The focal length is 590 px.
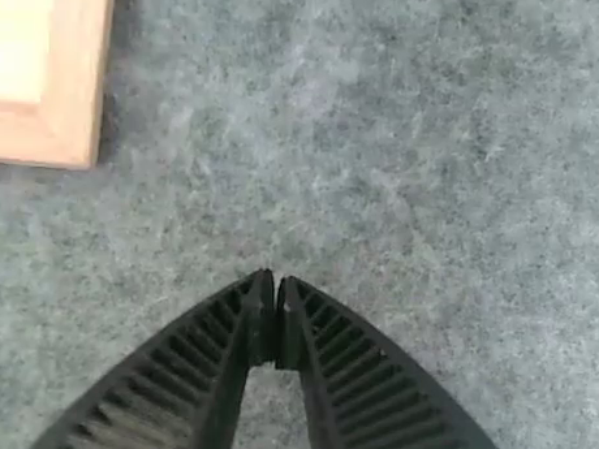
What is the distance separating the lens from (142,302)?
0.422ft

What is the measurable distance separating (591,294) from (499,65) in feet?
0.21

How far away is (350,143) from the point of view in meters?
0.14

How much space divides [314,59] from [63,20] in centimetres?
5.4

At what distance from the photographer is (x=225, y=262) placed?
5.18 inches

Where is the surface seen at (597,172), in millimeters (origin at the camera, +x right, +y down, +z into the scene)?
(77, -13, 150)

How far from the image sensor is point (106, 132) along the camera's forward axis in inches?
5.02

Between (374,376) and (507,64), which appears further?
(507,64)

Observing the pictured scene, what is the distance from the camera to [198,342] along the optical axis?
0.11 m

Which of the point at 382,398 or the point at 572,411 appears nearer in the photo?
the point at 382,398

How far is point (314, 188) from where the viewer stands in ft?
0.44

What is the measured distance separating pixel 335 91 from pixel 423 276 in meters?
0.05

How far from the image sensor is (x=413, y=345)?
5.51 inches

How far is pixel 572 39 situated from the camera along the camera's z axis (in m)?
0.15

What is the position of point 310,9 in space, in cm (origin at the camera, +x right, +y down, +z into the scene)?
(0.3, -5.0, 13.5)

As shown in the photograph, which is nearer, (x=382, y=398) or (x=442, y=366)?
(x=382, y=398)

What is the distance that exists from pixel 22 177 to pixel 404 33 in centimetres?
9.2

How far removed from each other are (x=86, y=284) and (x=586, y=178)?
4.86 inches

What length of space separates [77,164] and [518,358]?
4.40 inches

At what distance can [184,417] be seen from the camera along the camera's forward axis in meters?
0.09

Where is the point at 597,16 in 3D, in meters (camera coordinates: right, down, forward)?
(0.078, -0.055, 0.150)
